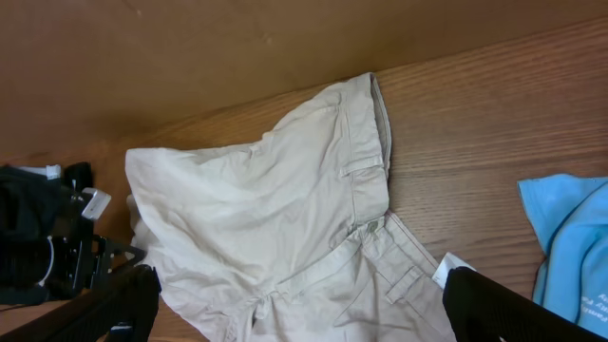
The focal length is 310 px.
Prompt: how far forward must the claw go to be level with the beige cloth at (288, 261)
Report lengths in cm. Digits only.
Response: 27.5

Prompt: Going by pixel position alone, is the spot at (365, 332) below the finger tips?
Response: yep

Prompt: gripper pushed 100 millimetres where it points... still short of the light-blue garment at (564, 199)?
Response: yep

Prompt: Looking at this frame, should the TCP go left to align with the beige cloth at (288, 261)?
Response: yep

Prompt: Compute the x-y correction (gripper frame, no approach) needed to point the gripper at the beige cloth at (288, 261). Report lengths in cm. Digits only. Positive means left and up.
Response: (2.0, -23.3)

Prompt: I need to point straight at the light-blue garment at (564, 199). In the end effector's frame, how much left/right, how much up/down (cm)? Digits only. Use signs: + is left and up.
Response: (-29.2, -10.0)

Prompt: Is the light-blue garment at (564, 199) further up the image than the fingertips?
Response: yep

